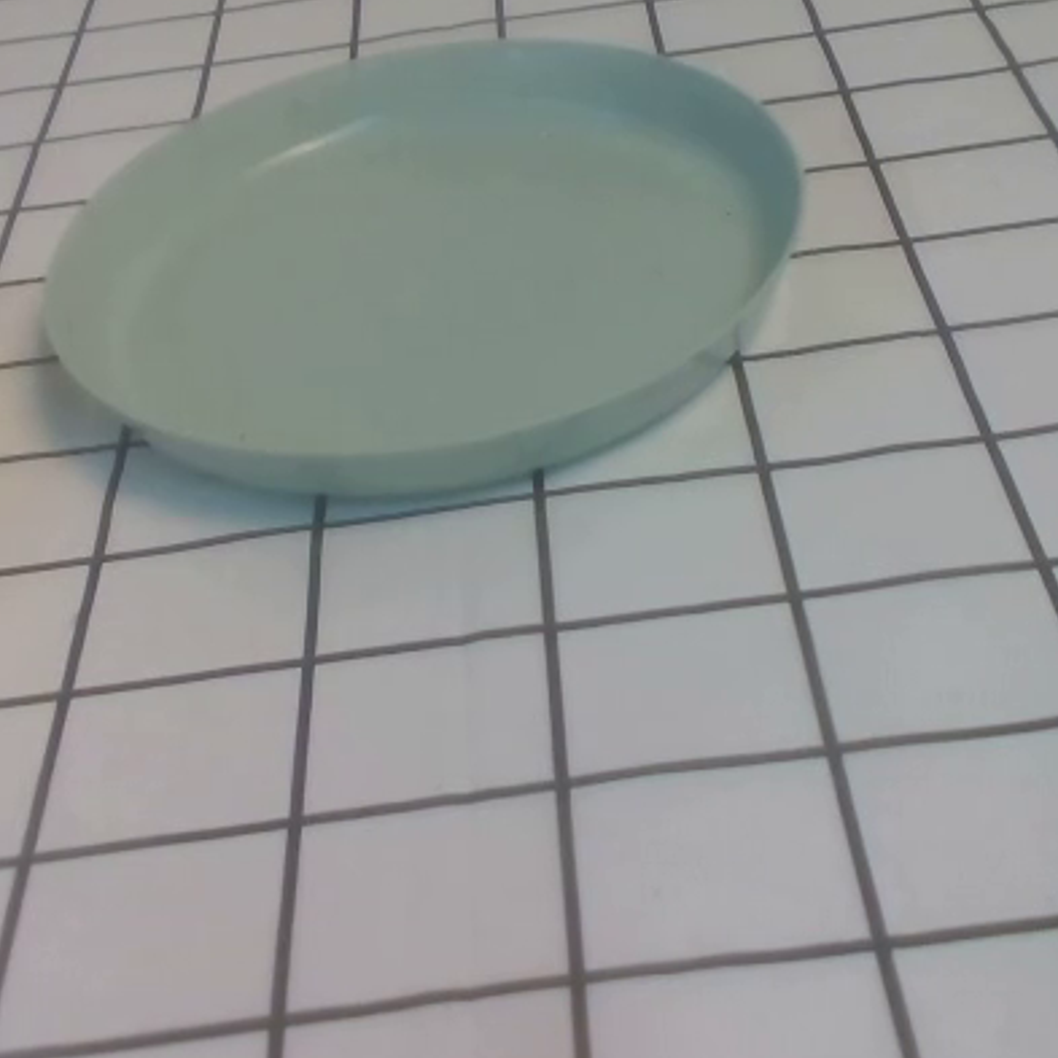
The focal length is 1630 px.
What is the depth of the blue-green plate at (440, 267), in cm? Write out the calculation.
Real size ~ 18.3 cm
Edges: (46, 325), (798, 217)
Size in the image = sqrt((798 - 46)**2 + (325 - 217)**2) = 760 px
Depth = focal length * real size / size in the image = 1630 * 18.3 / 760 = 39.2 cm
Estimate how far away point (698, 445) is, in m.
0.361
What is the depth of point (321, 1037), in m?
0.262
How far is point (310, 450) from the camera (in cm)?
36.8
